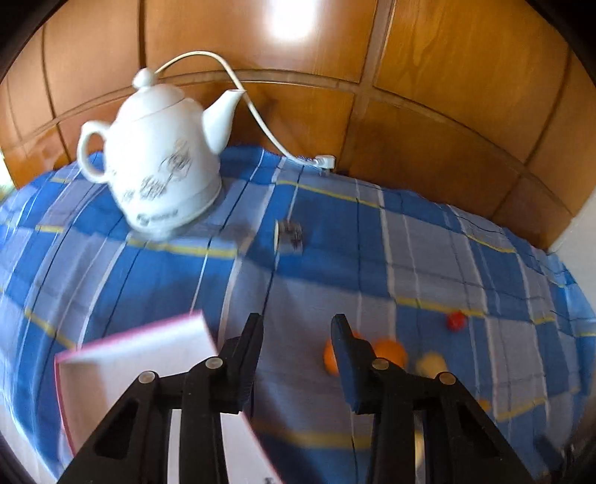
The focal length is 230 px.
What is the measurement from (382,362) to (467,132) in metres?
0.417

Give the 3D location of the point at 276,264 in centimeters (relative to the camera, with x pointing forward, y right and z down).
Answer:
(24.5, -2.1, 0.5)

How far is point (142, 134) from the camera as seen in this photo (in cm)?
16.3

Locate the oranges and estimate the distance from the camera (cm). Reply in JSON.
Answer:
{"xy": [389, 352], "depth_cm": 17.1}

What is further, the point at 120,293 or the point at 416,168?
the point at 416,168

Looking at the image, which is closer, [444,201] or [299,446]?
[299,446]

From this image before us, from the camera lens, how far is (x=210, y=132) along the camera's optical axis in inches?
8.32

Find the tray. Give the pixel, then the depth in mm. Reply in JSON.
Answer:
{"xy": [142, 357], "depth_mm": 164}

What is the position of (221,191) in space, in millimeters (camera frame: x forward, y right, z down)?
(312, -109, -100)

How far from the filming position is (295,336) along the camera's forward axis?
0.649ft

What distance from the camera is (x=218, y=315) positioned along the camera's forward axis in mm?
198

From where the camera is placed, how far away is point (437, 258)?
0.289 m

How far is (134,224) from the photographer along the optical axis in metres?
0.238

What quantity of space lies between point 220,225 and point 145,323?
0.146 m

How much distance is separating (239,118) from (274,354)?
0.359m

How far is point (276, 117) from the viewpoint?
320mm

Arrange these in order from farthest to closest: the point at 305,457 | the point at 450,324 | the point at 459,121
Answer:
the point at 459,121 > the point at 450,324 > the point at 305,457

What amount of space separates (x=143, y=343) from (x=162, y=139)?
0.637 feet

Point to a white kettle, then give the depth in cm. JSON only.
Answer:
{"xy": [160, 163], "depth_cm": 18.5}

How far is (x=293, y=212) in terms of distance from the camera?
0.293m
